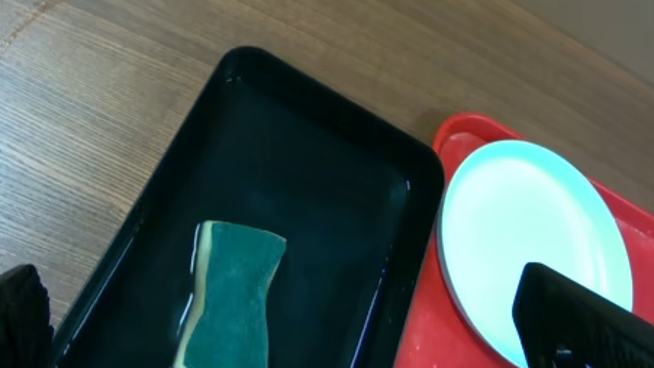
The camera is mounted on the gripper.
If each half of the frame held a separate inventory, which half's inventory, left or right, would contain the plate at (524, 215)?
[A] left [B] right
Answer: B
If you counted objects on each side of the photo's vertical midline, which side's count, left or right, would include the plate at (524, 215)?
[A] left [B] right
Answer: B
